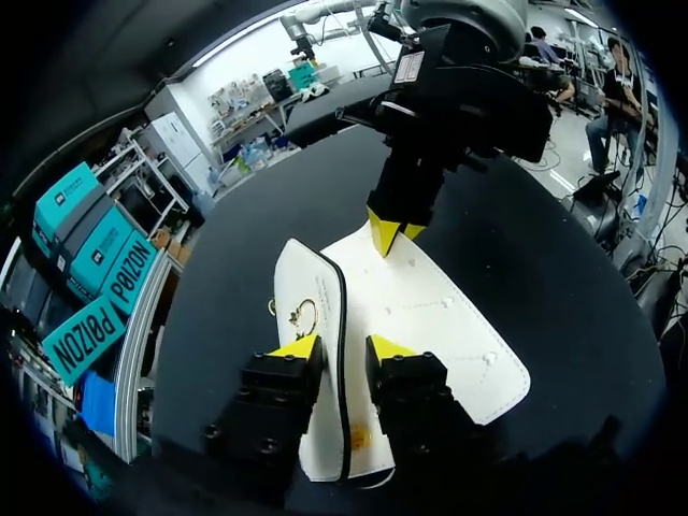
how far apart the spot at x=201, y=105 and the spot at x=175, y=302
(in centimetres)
Approximately 521.5 cm
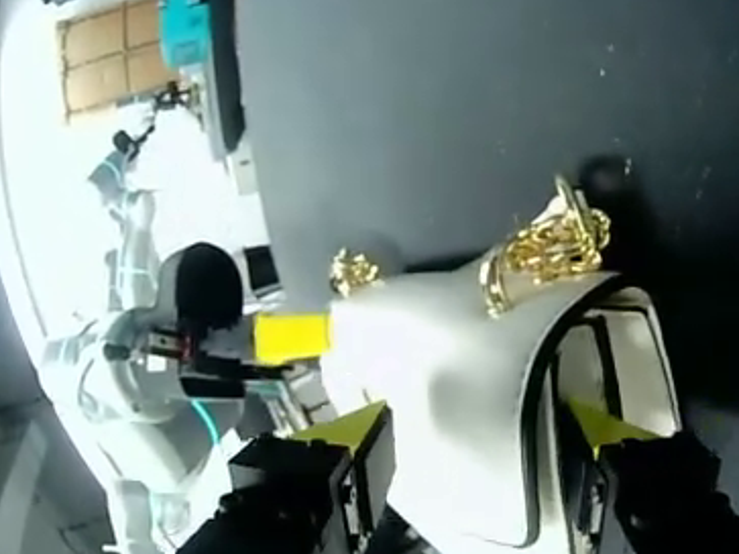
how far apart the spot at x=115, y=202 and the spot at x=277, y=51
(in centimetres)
Approximately 103.2 cm
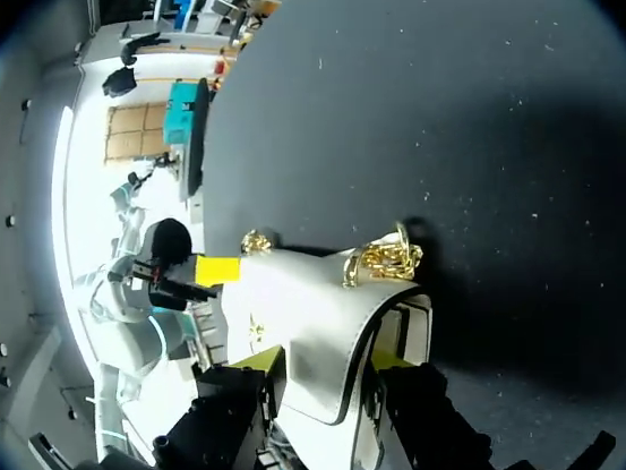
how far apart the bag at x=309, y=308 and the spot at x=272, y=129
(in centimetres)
Approximately 19.9 cm
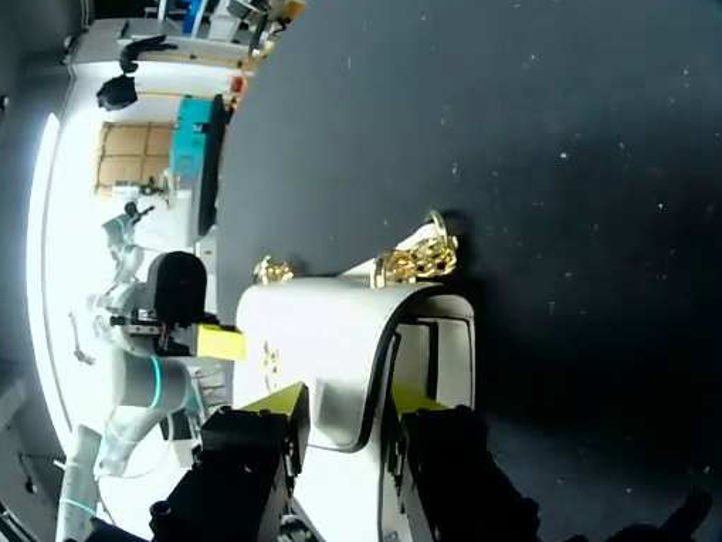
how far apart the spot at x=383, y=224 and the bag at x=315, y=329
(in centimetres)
Approximately 7.1 cm
